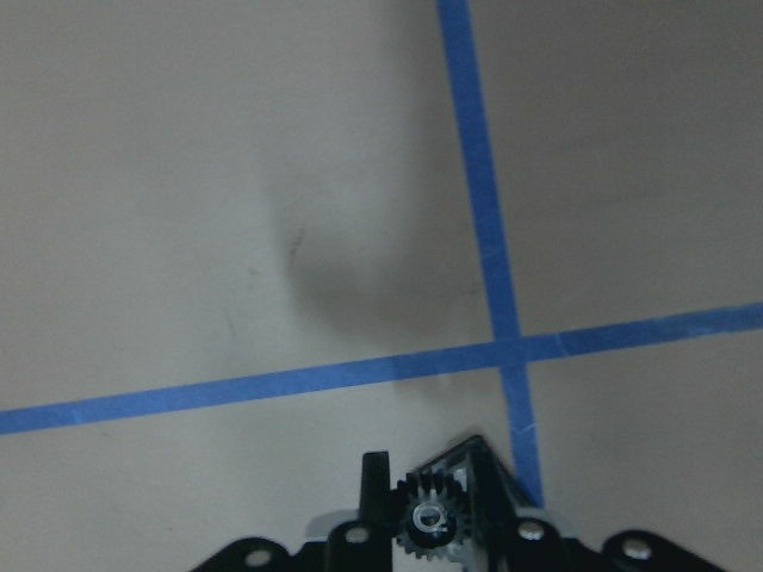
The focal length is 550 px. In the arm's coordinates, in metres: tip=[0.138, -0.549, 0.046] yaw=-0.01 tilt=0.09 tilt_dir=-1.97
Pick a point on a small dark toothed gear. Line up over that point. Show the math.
Small dark toothed gear: pixel (435, 521)
Spot straight below the gripper: (427, 486)
Offset right in the image ~ 0.002 m
Offset up in the image ~ -0.006 m
Image right, in the arm's axes = (cos(yaw), sin(yaw)) = (cos(-0.01), sin(-0.01)) = (1.000, -0.010)
Image up, in the arm's axes = (-sin(yaw), cos(yaw)) = (0.010, 1.000)
Move = offset right * image right + offset up * image up = 0.002 * (1.000, -0.010) + (-0.006) * (0.010, 1.000) = (0.002, -0.006) m
Target = tip + move = (0.138, -0.549) + (0.002, -0.006) = (0.140, -0.555) m
Distance to move = sqrt(0.002**2 + (-0.006)**2) = 0.006 m
Lined up before moving (within 0.02 m)? 0.006 < 0.02, so yes
